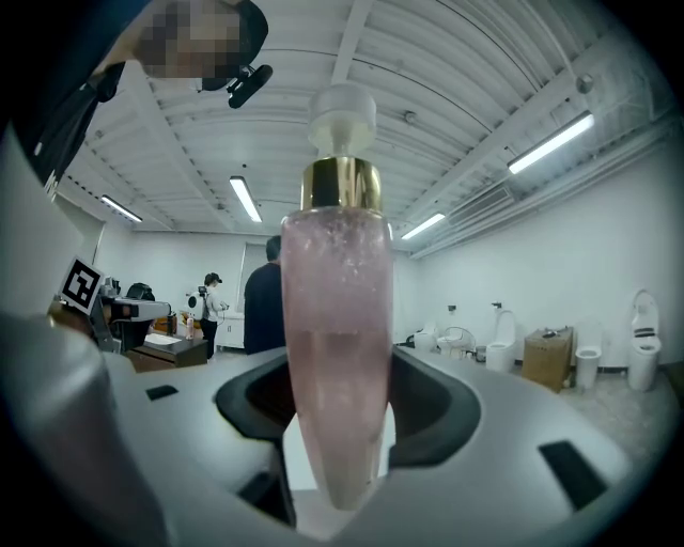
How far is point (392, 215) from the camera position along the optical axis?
3097mm

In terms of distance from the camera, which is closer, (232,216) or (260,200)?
(260,200)

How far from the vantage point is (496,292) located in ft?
7.899

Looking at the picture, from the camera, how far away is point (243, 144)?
1431 mm

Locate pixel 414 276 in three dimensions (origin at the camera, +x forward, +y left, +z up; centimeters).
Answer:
(458.6, -201.5, -18.6)

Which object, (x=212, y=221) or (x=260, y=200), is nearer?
(x=260, y=200)

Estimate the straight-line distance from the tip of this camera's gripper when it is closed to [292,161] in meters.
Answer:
2.354

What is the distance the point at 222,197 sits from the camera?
92.40 inches

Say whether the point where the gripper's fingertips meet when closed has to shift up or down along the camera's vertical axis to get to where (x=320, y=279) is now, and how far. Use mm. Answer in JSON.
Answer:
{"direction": "up", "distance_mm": 49}

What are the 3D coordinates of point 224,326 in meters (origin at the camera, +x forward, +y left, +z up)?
(2.688, 2.424, -1.130)

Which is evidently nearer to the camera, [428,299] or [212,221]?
[212,221]

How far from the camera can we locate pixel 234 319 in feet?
9.136

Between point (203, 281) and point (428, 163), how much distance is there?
5.015 metres

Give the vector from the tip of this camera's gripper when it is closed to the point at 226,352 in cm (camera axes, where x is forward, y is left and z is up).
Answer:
(259.0, 250.0, -166.2)

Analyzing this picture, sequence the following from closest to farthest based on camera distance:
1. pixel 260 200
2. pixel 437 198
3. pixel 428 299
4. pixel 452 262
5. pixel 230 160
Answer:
pixel 230 160 → pixel 437 198 → pixel 260 200 → pixel 452 262 → pixel 428 299

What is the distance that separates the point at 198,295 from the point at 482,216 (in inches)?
195.43

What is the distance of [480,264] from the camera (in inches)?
109.61

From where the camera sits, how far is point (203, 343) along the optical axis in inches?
42.04

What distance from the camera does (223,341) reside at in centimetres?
262.7

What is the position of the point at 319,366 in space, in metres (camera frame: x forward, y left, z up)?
(0.062, 0.012, -0.041)

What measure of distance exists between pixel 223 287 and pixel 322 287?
4366 millimetres

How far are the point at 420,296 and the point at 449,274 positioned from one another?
118.3cm

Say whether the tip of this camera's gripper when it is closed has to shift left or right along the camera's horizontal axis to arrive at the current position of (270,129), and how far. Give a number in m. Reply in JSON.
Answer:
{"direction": "left", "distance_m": 0.801}

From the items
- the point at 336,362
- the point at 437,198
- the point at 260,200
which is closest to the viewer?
the point at 336,362

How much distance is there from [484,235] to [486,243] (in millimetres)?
163

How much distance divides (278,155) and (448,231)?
3.581 meters

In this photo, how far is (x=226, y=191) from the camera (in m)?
2.217
